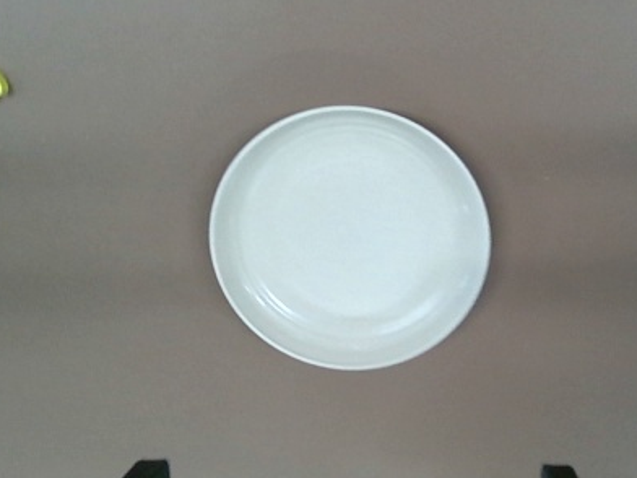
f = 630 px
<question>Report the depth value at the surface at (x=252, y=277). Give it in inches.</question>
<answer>The surface at (x=252, y=277) sits about 19 inches away.</answer>
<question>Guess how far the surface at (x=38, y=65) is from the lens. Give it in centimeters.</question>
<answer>Approximately 46 centimeters.</answer>
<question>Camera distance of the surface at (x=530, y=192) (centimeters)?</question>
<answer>44 centimeters or so.</answer>
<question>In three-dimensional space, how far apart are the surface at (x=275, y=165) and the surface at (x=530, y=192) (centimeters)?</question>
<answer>Estimated: 18 centimeters.</answer>
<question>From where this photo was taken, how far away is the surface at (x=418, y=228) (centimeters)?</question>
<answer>Close to 46 centimeters.</answer>
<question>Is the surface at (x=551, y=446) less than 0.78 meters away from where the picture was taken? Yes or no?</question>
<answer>yes</answer>
